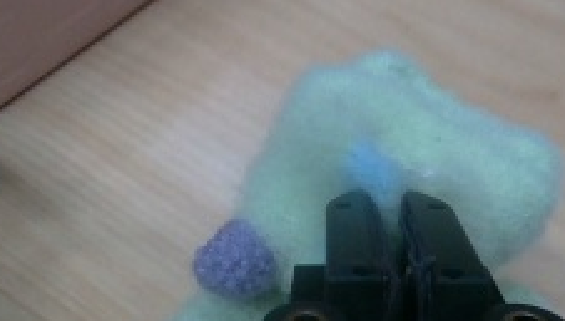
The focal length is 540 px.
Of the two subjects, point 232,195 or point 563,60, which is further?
point 563,60

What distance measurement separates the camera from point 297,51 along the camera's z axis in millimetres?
278

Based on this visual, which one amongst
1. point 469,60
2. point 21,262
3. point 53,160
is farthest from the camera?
point 469,60

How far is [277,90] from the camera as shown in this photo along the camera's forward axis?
0.867 ft

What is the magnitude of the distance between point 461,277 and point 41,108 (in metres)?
0.240

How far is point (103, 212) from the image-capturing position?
230mm

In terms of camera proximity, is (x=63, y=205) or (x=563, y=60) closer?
(x=63, y=205)

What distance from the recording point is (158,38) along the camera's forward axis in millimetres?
288

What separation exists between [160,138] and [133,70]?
4.5cm

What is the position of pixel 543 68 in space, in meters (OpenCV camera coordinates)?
(0.130, -0.046, 0.264)

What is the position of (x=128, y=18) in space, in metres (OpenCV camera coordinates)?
(-0.079, -0.073, 0.297)

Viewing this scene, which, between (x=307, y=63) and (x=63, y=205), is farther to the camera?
(x=307, y=63)

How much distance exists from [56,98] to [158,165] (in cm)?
6.6

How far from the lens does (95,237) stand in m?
0.224

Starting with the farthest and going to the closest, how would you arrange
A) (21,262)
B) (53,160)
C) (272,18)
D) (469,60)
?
(272,18), (469,60), (53,160), (21,262)

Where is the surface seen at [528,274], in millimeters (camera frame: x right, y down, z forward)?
(97, 45, 202)

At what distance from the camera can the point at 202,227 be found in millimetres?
223

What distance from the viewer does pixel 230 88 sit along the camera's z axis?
0.874 ft

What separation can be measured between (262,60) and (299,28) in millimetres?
29

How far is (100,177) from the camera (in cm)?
24.0

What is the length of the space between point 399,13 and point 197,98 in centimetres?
11.6

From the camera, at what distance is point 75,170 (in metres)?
0.243

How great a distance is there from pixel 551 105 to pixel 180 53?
0.182 m
